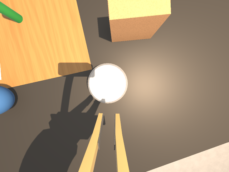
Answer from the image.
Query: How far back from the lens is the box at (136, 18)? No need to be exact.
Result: Approximately 14 centimetres
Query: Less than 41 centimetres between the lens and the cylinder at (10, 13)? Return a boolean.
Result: True
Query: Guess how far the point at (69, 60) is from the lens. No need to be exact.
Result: Approximately 23 centimetres
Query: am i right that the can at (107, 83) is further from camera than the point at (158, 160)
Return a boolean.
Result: False
